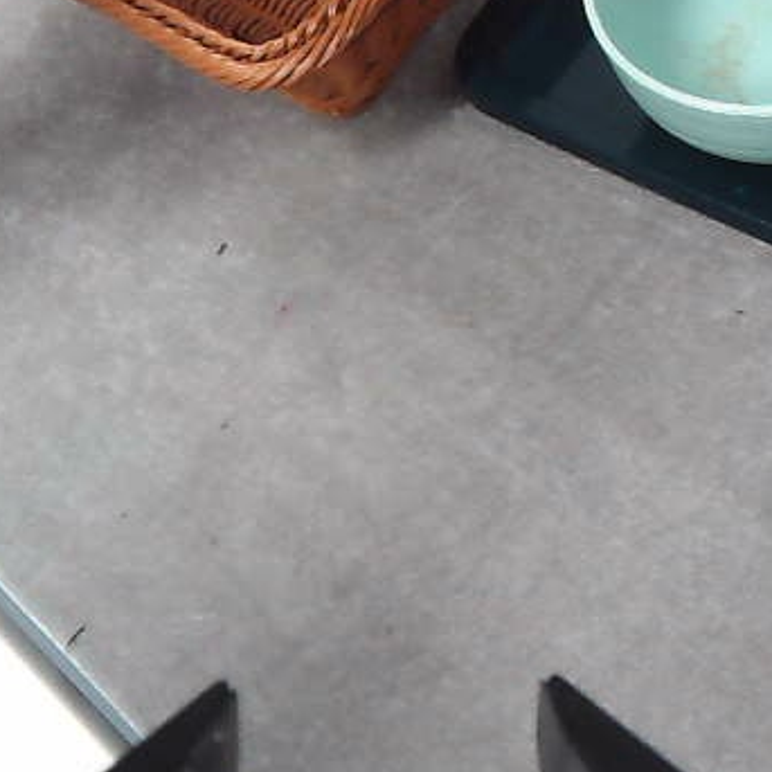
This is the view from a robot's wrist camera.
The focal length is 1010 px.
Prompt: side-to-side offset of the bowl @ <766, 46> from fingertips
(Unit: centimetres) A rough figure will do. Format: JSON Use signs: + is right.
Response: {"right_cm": 13}

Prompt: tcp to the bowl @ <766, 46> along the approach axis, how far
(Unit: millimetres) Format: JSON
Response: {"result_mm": 266}

